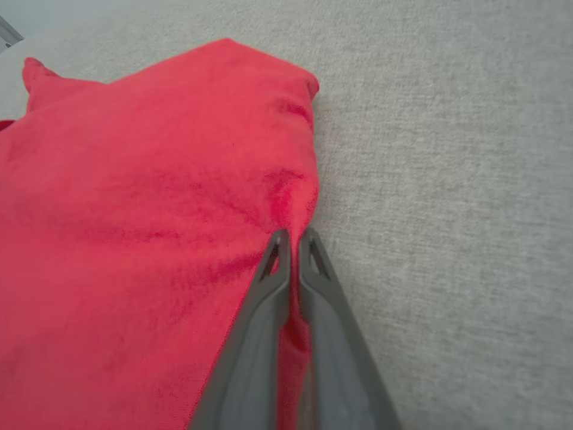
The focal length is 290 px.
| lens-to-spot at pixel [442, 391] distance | 87 millimeters |
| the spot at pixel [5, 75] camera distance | 314 millimeters |
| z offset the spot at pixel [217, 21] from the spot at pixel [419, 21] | 63 millimeters |
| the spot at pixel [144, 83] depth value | 173 millimeters |
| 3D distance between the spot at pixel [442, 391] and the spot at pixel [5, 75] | 479 millimeters |
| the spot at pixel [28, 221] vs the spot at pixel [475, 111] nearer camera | the spot at pixel [475, 111] |
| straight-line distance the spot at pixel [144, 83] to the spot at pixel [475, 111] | 177 millimeters |
